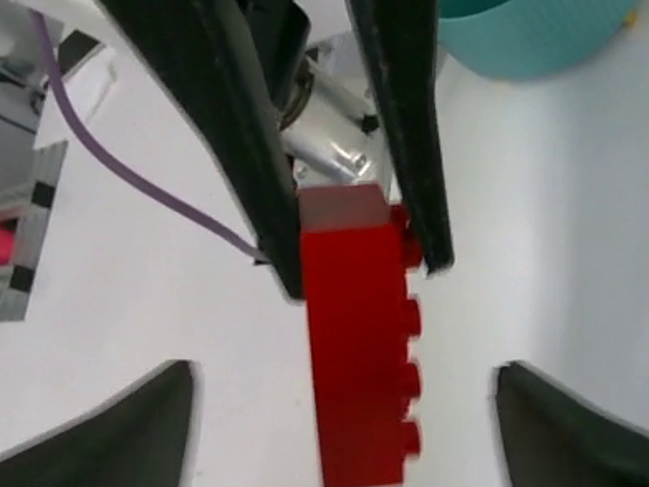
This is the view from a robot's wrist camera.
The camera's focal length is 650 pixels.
**Question:** Need to know how much deeper the point at 111,308 is than the point at 388,302. Answer in a sentence.
**Answer:** It's 54.7 cm farther away.

**Question:** What's the z-distance of the point at 197,466 from the camera? Tell me briefly.
**Answer:** Somewhere near 52.4 cm.

**Question:** Who's closer to the camera, the point at 427,424 or the point at 295,214? Tell me briefly.
**Answer:** Should be the point at 295,214.

**Question:** Quick sanity check: the point at 47,411 more than 200 cm out from the camera?
**Answer:** No

**Question:** Where along the depth axis is the point at 567,260, counting from the camera? Tell me briefly.
**Answer:** Close to 38.4 cm.

**Question:** Measure the straight-line distance from the point at 388,302 to the point at 567,260. Tell me briefly.
**Answer:** Straight line: 28.7 cm.

